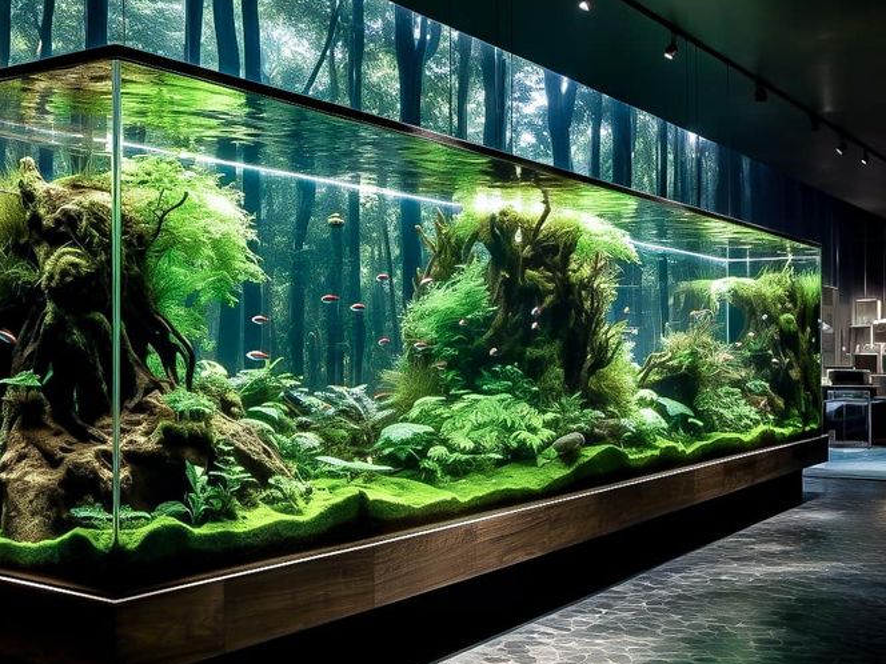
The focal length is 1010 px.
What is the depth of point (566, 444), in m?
5.48
